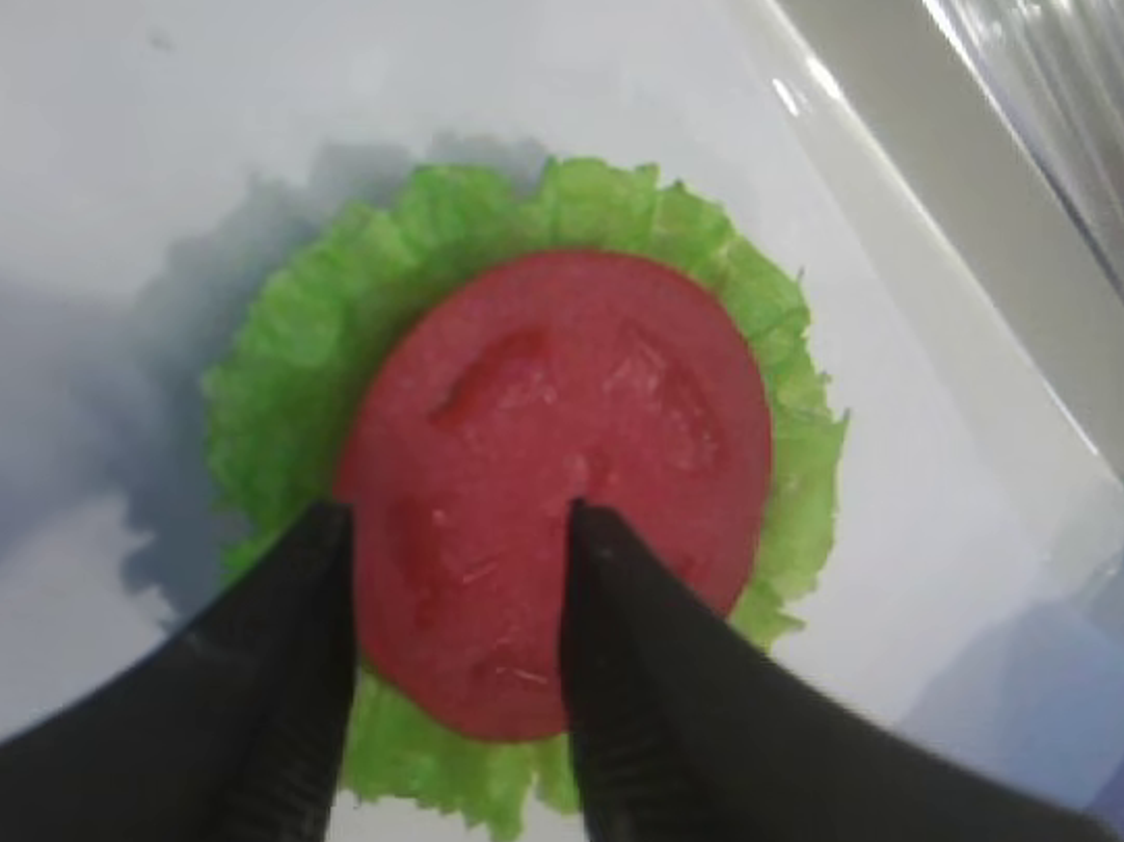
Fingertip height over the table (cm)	6.7
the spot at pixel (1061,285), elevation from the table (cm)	1.5
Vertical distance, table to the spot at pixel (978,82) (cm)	2.4
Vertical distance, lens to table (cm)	17.0
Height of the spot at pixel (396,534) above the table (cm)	4.0
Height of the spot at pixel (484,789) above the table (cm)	2.1
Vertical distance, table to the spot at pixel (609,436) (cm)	4.3
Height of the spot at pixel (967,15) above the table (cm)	1.8
